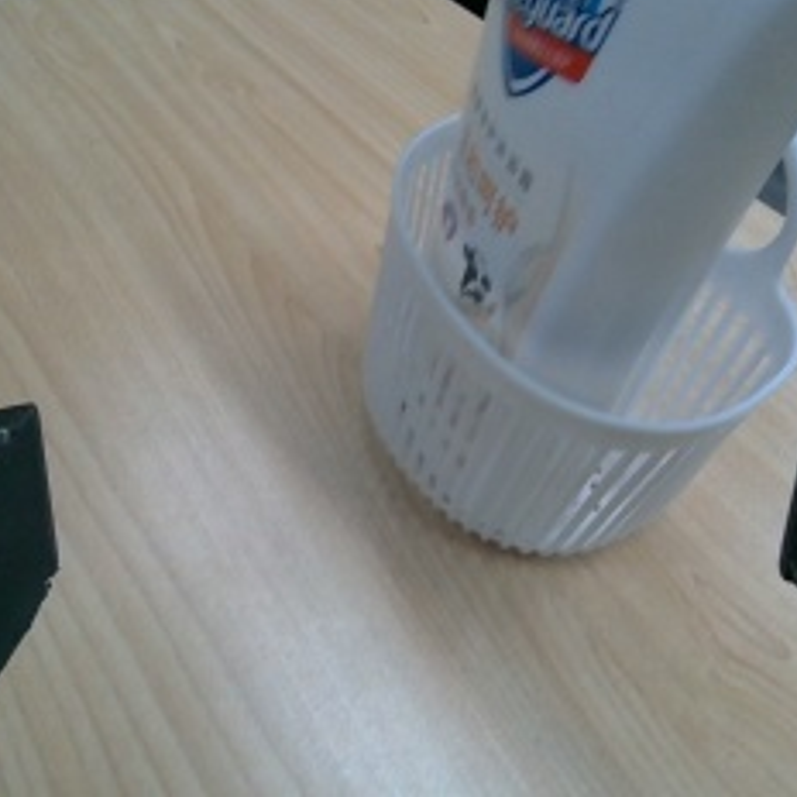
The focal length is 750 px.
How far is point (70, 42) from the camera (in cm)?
45.1
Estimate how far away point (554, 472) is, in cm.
20.6
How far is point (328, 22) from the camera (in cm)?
49.5
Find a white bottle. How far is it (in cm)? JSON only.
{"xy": [650, 77], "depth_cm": 13.9}
